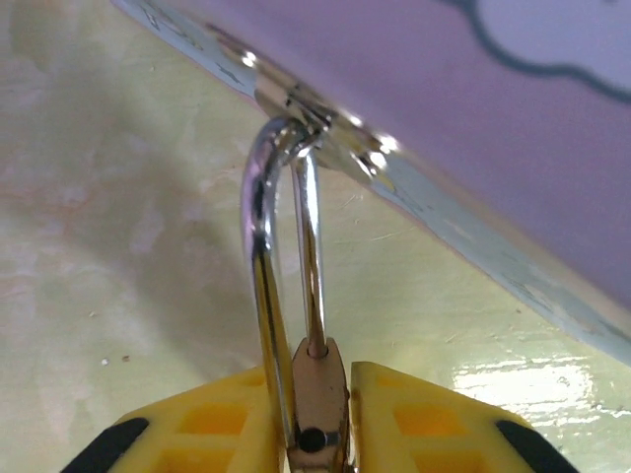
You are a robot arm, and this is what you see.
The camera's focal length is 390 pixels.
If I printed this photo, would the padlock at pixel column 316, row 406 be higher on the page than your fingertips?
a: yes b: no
b

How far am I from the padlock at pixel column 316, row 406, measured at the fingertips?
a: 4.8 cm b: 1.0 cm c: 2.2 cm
c

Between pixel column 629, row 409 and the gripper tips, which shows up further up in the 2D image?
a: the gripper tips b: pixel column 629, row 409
a

